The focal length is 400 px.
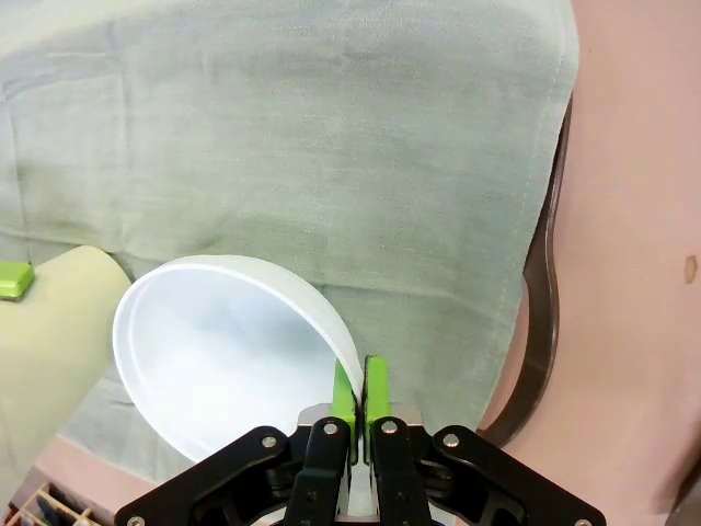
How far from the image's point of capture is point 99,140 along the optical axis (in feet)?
0.58

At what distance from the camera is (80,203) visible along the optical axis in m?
0.19

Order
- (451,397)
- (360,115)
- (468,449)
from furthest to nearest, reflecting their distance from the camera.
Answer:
(451,397)
(360,115)
(468,449)

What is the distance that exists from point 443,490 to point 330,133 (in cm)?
13.6

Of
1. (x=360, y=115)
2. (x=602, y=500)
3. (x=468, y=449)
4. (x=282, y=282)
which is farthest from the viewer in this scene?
(x=602, y=500)

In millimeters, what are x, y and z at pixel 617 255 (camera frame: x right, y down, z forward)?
(126, -7, 160)

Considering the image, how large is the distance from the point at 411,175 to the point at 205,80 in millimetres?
102

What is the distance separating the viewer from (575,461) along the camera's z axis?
202 millimetres

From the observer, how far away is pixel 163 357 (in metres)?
0.16

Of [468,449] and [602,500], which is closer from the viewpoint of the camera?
[468,449]

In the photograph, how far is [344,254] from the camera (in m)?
0.18

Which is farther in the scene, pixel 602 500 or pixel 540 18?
pixel 602 500

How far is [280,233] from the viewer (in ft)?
0.58

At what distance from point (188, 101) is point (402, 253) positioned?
12.2 cm

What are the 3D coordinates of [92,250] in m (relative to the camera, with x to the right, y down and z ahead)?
(-0.147, -0.012, 0.191)

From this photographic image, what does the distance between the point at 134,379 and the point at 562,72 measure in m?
0.21

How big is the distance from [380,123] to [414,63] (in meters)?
0.03

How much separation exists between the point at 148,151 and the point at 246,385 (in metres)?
0.12

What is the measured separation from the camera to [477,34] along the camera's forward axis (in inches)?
4.86

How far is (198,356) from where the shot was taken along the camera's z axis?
168 mm

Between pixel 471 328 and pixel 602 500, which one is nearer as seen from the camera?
pixel 471 328

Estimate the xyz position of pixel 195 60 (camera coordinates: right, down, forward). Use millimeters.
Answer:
(-71, -95, 153)

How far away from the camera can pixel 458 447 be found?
0.313ft
